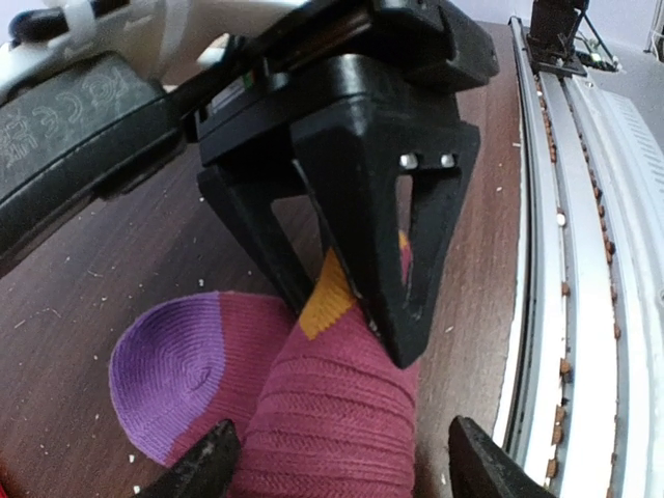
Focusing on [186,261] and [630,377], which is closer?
[630,377]

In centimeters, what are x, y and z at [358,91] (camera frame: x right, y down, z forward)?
(0.3, -3.2, 6.1)

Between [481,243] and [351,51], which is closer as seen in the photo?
[351,51]

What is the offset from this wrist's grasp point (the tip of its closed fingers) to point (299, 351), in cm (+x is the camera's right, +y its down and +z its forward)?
(-1.3, -2.7, 0.1)

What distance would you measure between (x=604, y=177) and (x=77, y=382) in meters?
0.353

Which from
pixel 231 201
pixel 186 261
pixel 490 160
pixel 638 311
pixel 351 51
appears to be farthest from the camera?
pixel 490 160

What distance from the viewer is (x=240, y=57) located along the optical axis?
0.075m

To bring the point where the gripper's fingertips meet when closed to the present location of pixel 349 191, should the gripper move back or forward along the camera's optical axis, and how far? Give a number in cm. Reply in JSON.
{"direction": "back", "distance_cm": 2.1}

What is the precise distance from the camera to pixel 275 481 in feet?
0.226

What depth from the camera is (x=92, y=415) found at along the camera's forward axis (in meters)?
0.131

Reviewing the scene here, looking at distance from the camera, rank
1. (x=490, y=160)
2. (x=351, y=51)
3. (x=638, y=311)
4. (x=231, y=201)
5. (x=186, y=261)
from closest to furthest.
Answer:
1. (x=351, y=51)
2. (x=231, y=201)
3. (x=638, y=311)
4. (x=186, y=261)
5. (x=490, y=160)

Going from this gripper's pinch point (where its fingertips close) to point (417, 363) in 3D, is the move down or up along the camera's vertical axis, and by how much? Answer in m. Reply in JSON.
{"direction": "up", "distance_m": 0.018}

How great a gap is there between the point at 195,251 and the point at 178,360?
3.11 inches

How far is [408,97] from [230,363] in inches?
4.70

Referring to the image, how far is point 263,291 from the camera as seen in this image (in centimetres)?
16.9

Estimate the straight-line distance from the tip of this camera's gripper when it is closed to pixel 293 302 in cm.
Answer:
4.8

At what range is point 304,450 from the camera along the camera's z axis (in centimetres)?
7.3

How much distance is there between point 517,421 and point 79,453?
0.654 ft

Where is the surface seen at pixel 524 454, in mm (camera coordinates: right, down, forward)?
(70, 75, 106)

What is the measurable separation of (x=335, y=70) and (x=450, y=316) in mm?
118

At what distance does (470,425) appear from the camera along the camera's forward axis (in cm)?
8.4

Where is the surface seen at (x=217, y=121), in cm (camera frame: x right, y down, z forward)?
(-3.7, -4.1, 9.4)

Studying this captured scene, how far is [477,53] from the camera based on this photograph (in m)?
0.073

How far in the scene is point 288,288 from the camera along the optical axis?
0.116m

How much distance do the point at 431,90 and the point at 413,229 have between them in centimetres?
4.6

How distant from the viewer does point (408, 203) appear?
0.195 meters

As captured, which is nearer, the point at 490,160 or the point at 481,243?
the point at 481,243
